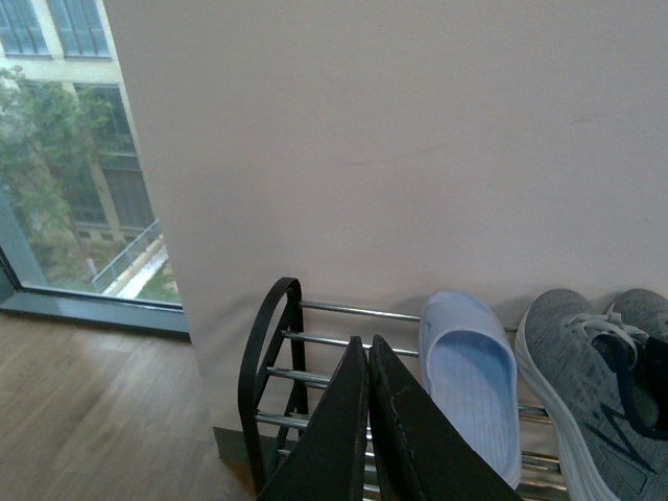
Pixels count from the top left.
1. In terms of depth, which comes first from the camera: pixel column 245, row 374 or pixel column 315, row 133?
pixel column 245, row 374
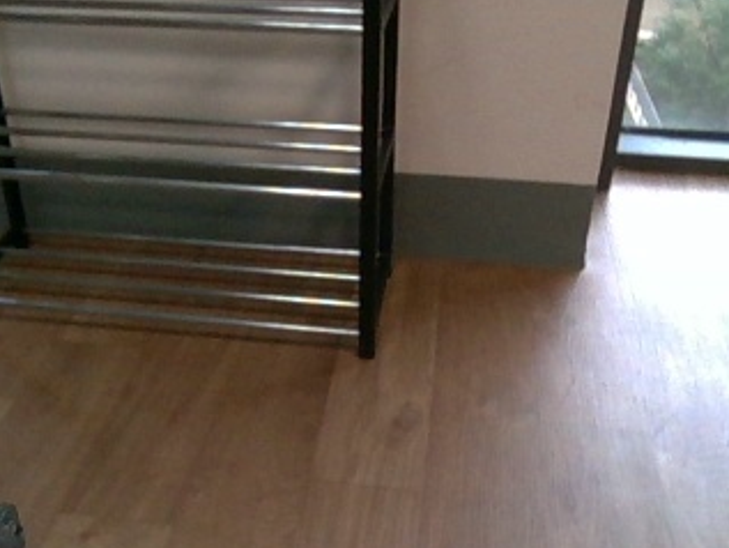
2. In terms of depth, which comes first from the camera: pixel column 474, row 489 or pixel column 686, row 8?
pixel column 474, row 489
